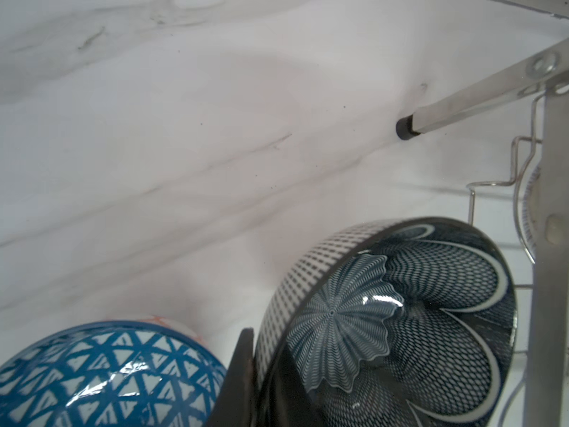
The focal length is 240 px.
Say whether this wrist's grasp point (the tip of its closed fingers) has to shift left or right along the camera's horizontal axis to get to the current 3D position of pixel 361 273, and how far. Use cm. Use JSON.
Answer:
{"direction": "right", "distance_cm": 4.9}

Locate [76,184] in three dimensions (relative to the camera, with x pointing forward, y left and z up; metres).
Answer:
(0.131, 0.124, 0.016)

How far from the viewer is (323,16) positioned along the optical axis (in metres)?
0.17

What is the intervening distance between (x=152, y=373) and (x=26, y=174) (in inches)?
5.19

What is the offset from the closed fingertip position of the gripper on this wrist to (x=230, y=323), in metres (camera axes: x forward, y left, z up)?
(0.063, 0.027, -0.020)

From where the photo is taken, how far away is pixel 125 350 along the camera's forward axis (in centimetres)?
13.0

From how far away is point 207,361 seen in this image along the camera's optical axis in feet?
0.43

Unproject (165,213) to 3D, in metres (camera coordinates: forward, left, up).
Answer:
(0.145, 0.076, 0.000)

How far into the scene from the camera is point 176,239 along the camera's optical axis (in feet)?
0.48

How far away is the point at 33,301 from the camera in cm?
12.6

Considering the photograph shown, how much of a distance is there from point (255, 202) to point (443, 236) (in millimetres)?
103

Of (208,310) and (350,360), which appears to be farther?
(208,310)

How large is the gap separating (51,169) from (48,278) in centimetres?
6.0

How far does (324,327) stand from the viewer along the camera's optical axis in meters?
0.13

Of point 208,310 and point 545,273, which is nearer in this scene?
point 545,273

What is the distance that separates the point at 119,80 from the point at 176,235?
0.10 meters

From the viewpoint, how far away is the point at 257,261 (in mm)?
162

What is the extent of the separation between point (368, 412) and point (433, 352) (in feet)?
0.14

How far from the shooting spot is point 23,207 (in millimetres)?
124

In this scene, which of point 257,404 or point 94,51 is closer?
point 257,404

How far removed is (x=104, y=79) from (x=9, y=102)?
0.172 ft

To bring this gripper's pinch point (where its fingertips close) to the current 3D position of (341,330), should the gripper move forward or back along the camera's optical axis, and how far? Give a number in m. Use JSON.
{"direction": "forward", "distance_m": 0.039}

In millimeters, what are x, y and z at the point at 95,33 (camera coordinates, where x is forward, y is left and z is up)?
(131, 114, 102)

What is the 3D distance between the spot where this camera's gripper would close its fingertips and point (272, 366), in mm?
30

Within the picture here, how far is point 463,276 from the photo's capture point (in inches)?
4.26
